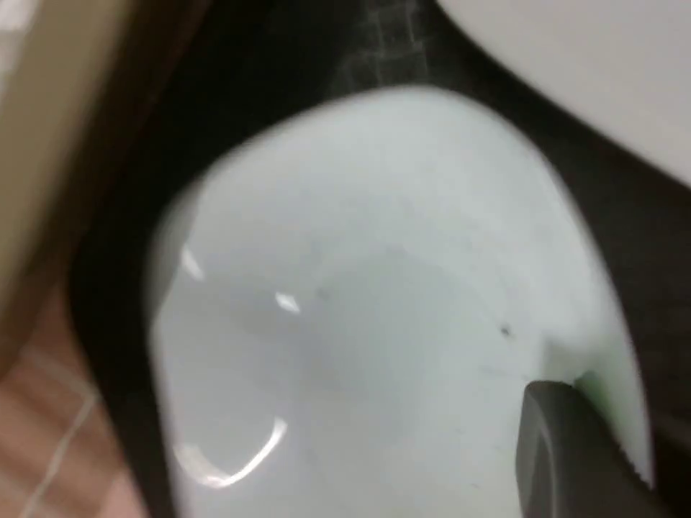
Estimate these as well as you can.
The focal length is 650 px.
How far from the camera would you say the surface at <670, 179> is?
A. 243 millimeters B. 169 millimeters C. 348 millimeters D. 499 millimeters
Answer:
B
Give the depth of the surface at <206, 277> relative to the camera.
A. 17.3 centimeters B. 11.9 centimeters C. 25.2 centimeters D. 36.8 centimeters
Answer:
A
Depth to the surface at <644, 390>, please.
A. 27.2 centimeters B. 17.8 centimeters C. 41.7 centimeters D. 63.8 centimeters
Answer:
B
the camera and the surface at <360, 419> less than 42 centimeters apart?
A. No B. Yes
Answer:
B
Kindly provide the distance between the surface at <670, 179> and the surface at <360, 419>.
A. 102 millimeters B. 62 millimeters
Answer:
A
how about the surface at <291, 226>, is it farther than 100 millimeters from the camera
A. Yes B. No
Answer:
A
